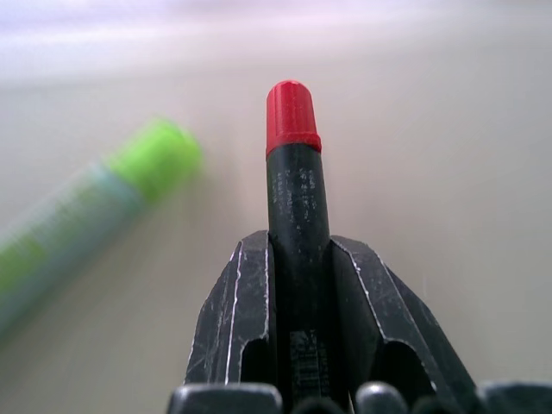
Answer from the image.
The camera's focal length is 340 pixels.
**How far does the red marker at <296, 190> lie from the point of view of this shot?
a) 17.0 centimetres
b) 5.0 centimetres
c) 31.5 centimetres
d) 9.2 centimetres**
d

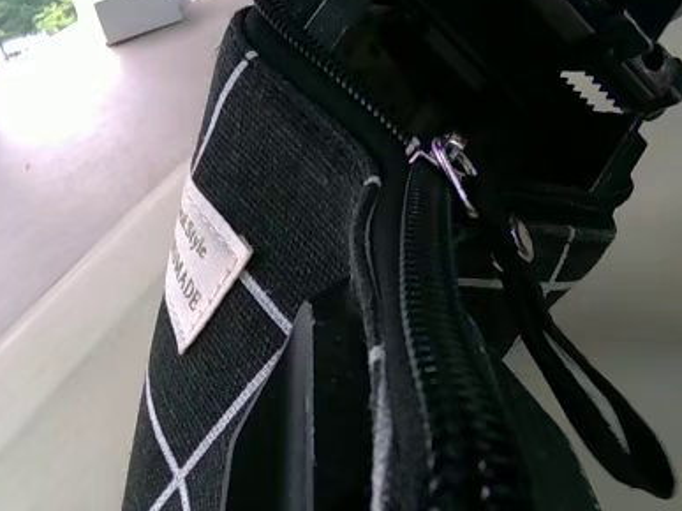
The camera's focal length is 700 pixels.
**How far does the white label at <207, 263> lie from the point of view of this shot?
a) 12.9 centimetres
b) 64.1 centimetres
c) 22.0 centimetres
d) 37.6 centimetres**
a

